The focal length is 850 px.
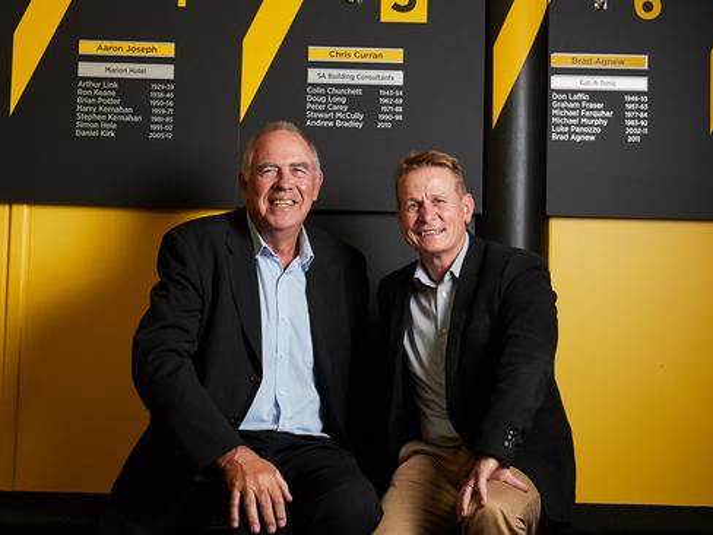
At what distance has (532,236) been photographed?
2812 millimetres

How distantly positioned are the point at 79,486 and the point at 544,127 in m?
1.97

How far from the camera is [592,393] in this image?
2787 millimetres

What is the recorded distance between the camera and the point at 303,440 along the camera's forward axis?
2344 mm

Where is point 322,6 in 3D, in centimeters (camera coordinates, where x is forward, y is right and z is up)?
(286, -12, 88)

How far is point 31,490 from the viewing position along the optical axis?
113 inches

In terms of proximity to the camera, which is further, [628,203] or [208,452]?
[628,203]

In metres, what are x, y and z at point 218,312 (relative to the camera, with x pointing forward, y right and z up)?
(2.32, -0.38, -0.12)

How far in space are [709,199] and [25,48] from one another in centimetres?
233

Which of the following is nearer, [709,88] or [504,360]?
[504,360]

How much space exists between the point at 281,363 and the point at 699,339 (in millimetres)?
1400

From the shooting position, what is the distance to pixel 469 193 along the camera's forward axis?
263 centimetres

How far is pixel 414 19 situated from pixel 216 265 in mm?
1120

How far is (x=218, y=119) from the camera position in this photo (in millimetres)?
2849

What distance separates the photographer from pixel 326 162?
2848 millimetres

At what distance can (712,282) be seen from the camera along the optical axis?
9.11 ft

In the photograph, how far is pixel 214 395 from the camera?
229 centimetres

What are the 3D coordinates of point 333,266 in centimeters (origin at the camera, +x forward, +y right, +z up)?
(254, -7, 0)

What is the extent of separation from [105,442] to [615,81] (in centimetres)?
209

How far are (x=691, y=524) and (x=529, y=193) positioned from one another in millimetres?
1135

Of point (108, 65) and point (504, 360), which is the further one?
point (108, 65)
